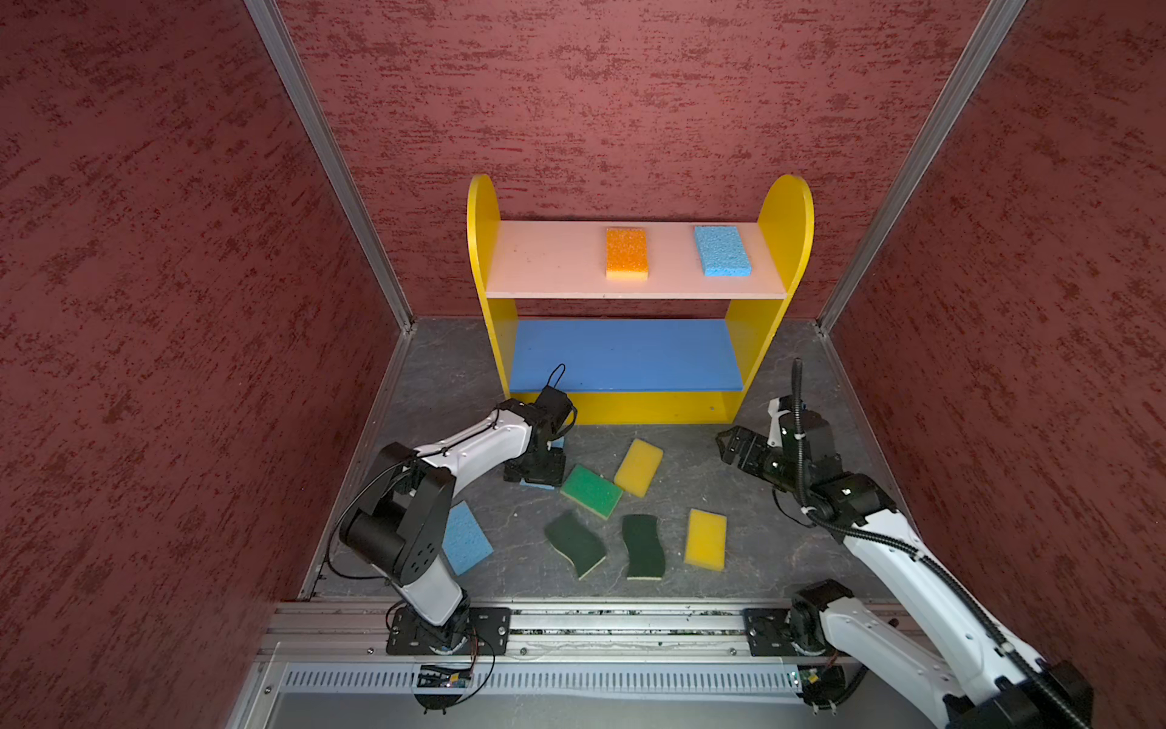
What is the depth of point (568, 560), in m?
0.83
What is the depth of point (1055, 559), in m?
0.65
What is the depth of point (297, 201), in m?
0.83
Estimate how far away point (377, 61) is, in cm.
78.1
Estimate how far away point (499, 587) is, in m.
0.81
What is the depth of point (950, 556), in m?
0.84
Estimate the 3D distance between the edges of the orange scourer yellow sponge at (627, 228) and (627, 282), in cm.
11.7
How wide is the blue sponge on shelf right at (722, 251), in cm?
8.3
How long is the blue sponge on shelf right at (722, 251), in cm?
12.1
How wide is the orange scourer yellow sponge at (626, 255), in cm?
7.6
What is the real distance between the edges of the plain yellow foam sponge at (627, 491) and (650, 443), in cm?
11.6
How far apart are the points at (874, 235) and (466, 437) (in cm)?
101.7
